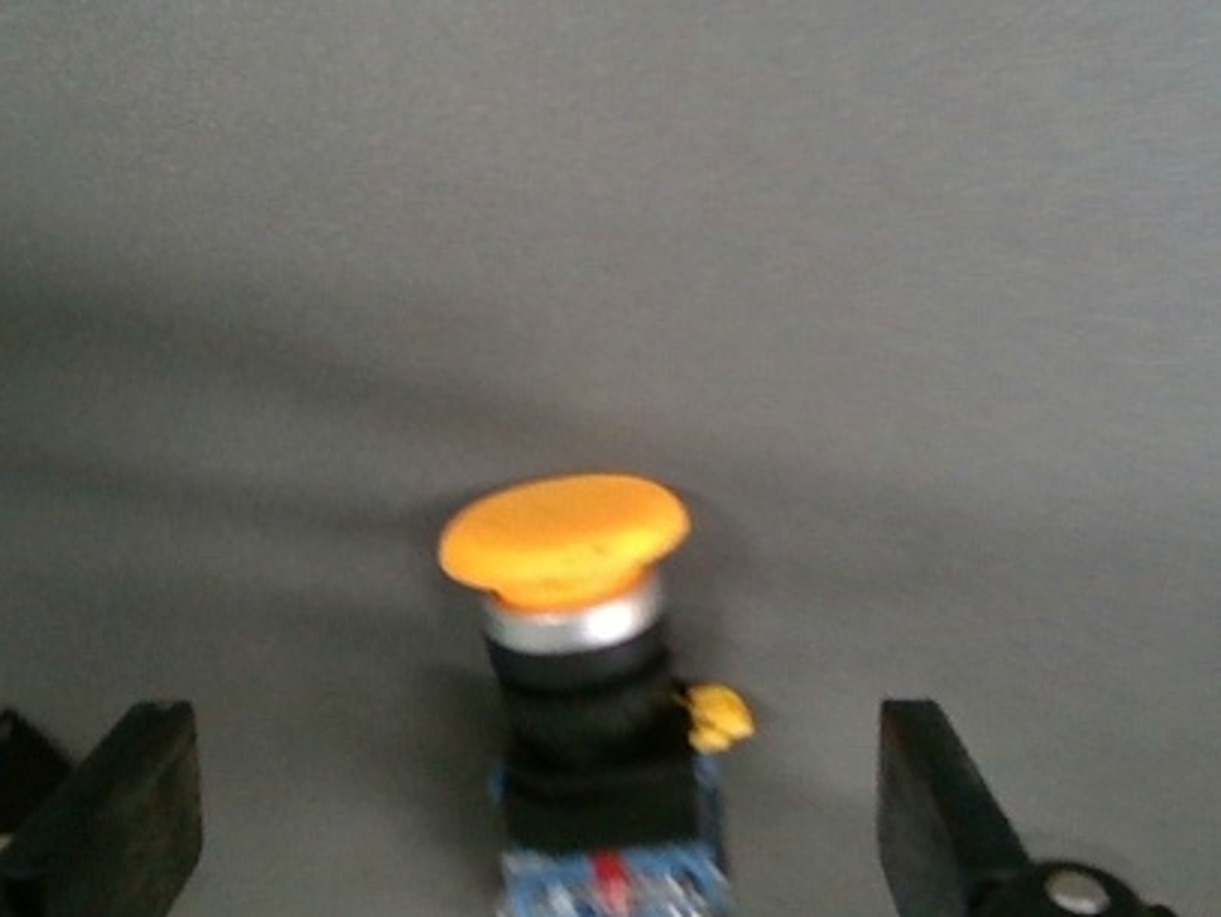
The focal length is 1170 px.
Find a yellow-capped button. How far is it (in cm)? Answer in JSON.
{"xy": [554, 545], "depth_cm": 18.3}
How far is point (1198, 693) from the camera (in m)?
0.205
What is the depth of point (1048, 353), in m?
0.200
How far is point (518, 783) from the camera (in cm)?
18.9
